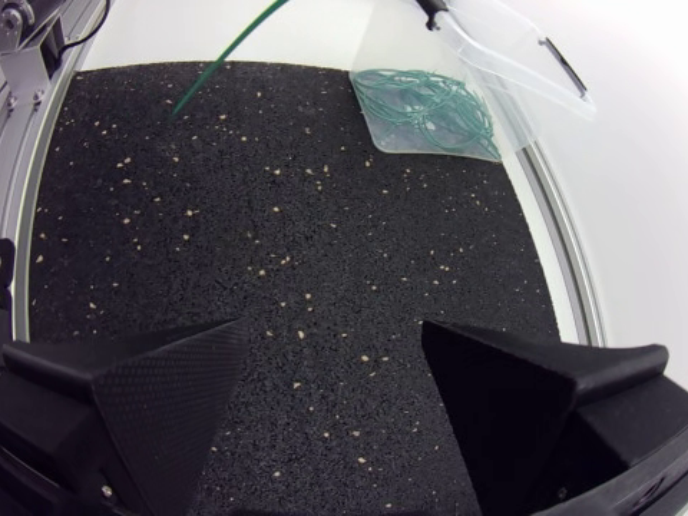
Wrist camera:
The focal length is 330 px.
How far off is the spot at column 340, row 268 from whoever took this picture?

288 mm

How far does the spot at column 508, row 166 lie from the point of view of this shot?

475 mm

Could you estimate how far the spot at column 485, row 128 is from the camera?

338 mm

